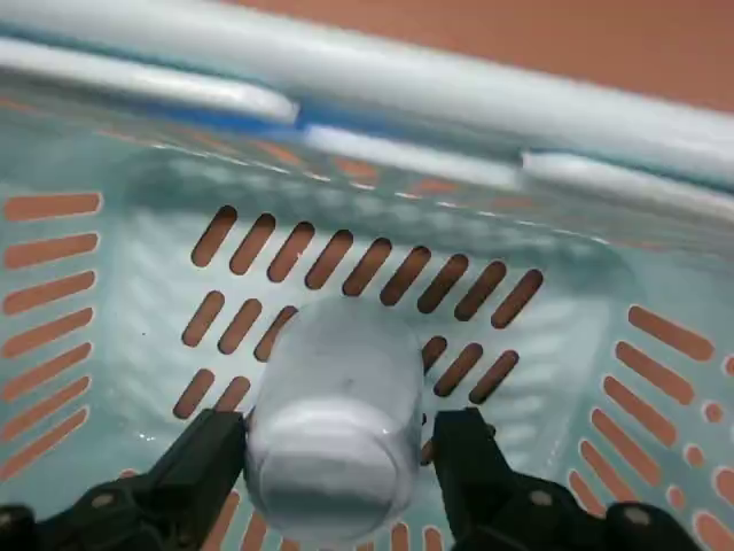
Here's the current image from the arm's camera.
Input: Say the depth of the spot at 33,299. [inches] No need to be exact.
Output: 6 inches
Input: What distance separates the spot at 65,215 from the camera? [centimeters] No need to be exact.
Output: 17 centimeters
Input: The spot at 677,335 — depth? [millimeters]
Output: 166 millimeters
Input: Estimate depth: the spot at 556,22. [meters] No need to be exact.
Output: 0.18 meters
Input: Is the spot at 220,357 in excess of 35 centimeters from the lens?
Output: No
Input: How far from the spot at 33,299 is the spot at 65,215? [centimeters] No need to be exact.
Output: 3 centimeters
